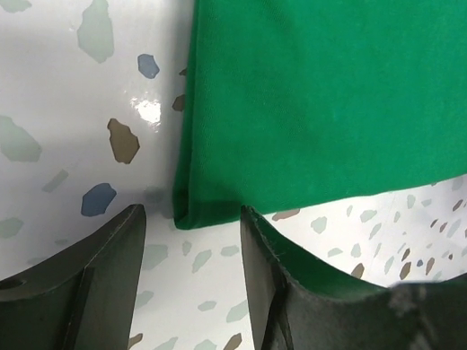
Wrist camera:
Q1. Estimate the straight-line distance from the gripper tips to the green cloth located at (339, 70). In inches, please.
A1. 3.8

